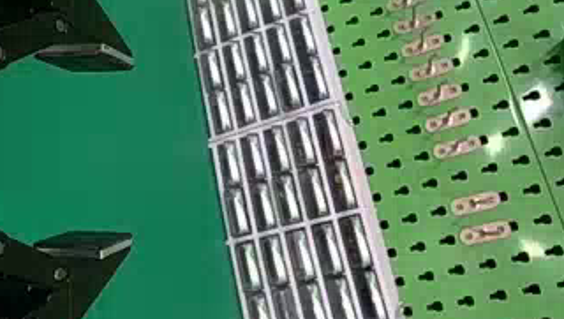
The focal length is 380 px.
<question>Let me know the depth of the spot at pixel [385, 263]. (Unit: cm) Round it. Number only.</question>
<answer>60</answer>
<question>Let me know the depth of the spot at pixel [559, 307]. (Unit: cm) Round it. Number only.</question>
<answer>56</answer>
<question>Let me know the depth of the spot at pixel [534, 170]. (Unit: cm) Round it. Number only.</question>
<answer>60</answer>
<question>Let me know the depth of the spot at pixel [508, 111]. (Unit: cm) Round it. Number only.</question>
<answer>63</answer>
<question>Let me know the depth of the spot at pixel [406, 27]. (Unit: cm) Round it. Number only.</question>
<answer>71</answer>
<question>Let me know the depth of the spot at pixel [208, 64]. (Unit: cm) Round it. Number only.</question>
<answer>65</answer>
